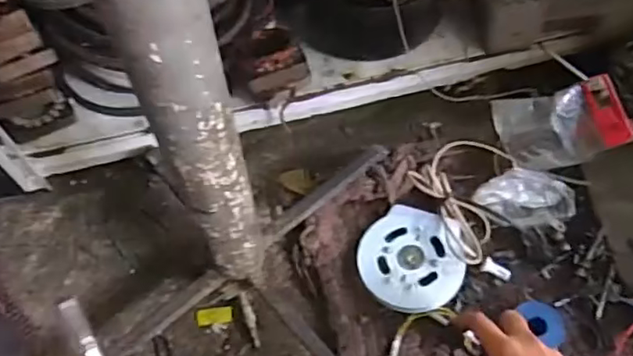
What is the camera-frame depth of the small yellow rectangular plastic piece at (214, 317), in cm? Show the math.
Opposite edges: (195, 318), (232, 313)
Physical span across the line of sight ≈ 4.4 cm
Apparent span = √((232 - 195)² + (318 - 313)²) = 37 px
Focal length ≈ 590 px
Distance = focal length · physical span / apparent span = 590 · 4.4 / 37 = 70.2 cm
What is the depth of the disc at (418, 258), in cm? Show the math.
Opposite edges: (356, 262), (466, 263)
Physical span across the line of sight ≈ 12.9 cm
Apparent span = √((466 - 356)² + (263 - 262)²) = 110 px
Distance = focal length · physical span / apparent span = 590 · 12.9 / 110 = 69.2 cm
